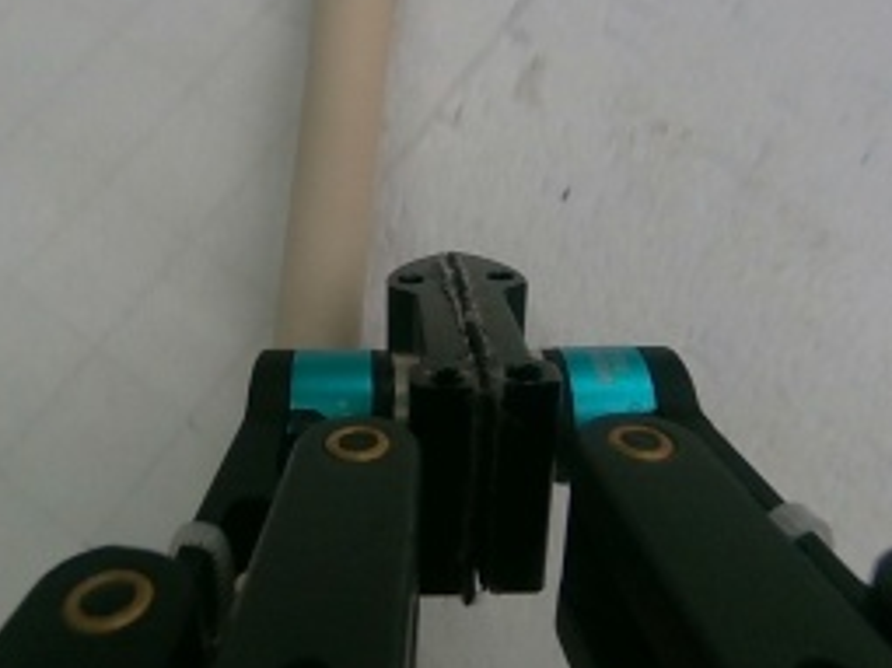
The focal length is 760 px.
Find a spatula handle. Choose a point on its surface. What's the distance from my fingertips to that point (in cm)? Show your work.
Where the fingertips would meet: at (430, 337), depth ≈ 11.2 cm
Spatula handle: at (344, 103), depth ≈ 14.0 cm
Ahead = object depth - fingertip depth = 14.0 - 11.2 = 2.8 cm
Right of the fingertips ≈ -1.4 cm
Down from the fingertips ≈ -4.1 cm
Distance = √(ahead² + right² + down²) = √(2.8² + (-1.4)² + (-4.1)²) = 5.2 cm
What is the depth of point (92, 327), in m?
0.13
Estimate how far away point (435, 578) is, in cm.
7.5
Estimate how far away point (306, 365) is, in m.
0.08
